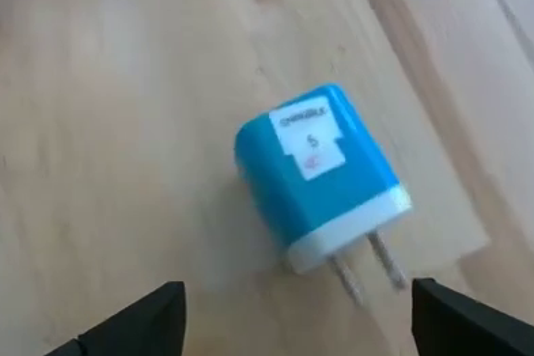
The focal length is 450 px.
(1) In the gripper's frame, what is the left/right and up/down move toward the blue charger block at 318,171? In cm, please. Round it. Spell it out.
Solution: Zero centimetres right and three centimetres up.
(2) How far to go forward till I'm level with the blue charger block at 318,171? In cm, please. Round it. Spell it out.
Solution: One centimetre.
